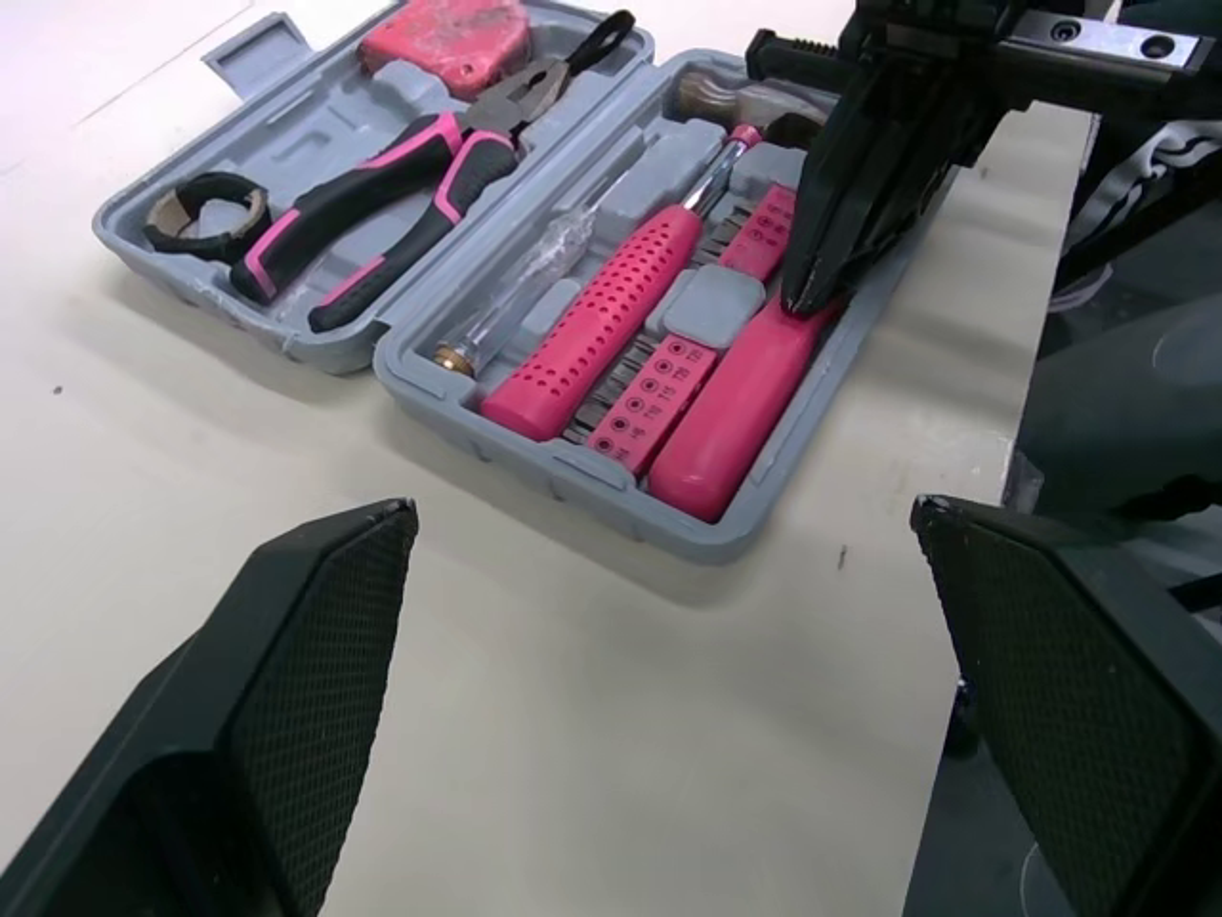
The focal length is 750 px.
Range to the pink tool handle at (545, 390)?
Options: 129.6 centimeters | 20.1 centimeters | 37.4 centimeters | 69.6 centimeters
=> 20.1 centimeters
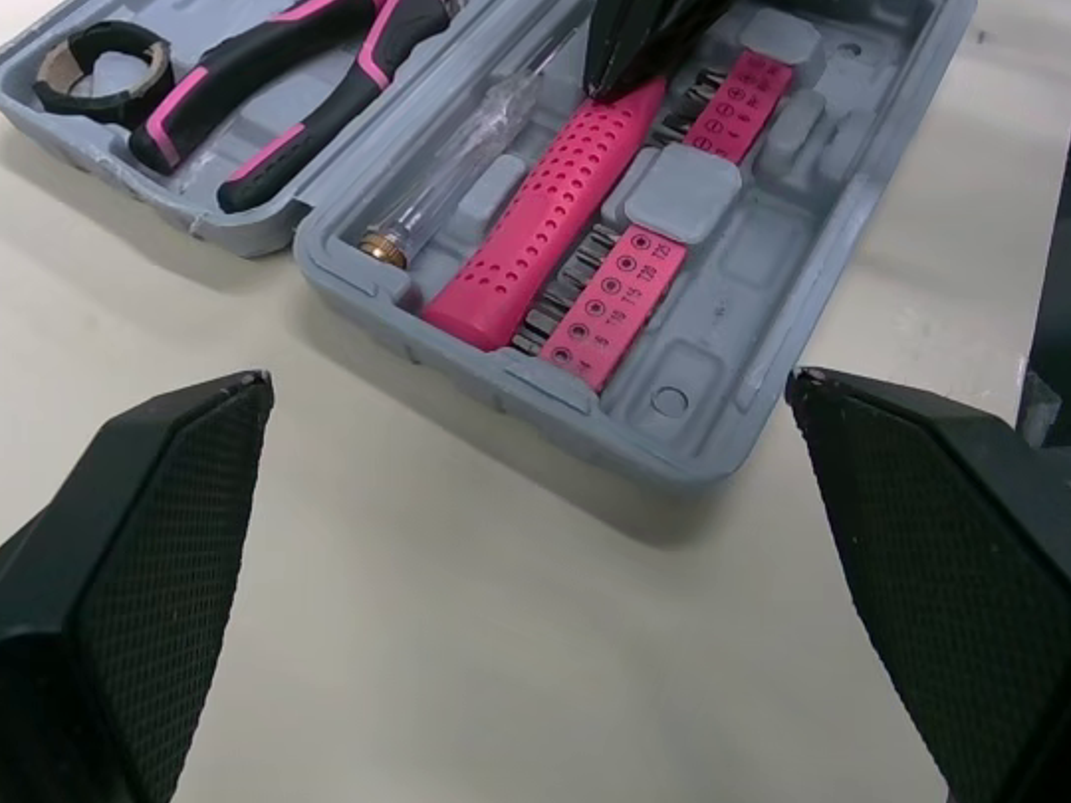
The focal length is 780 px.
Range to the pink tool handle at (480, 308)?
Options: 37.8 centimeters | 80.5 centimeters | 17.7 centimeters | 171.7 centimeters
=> 17.7 centimeters
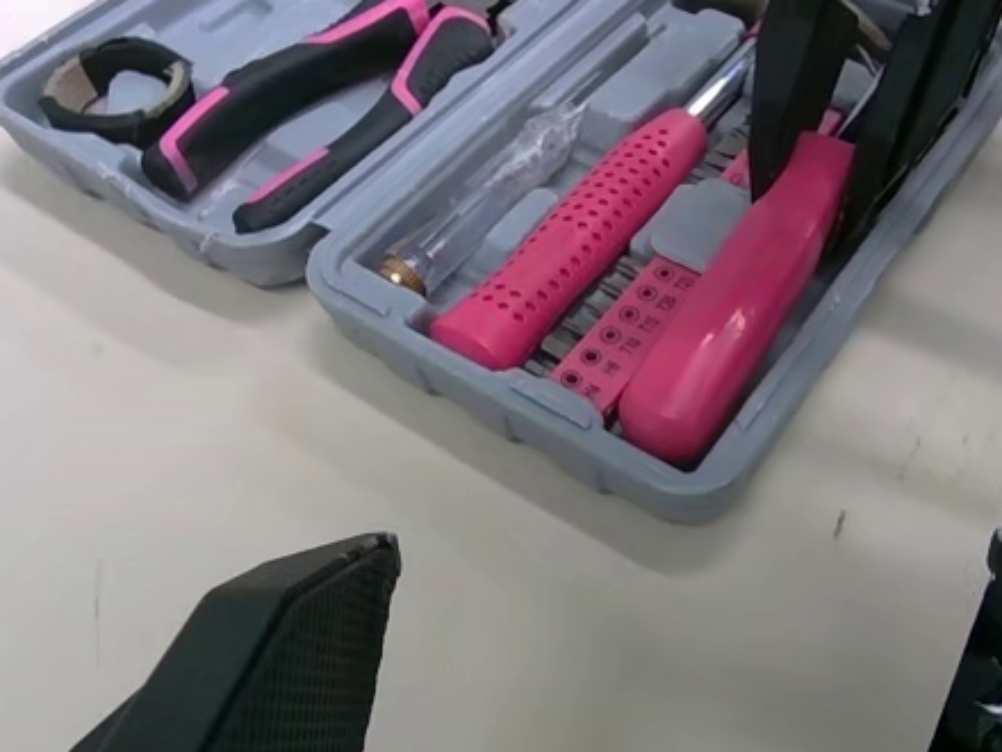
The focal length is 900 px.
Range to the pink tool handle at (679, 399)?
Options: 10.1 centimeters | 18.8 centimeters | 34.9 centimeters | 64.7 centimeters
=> 18.8 centimeters
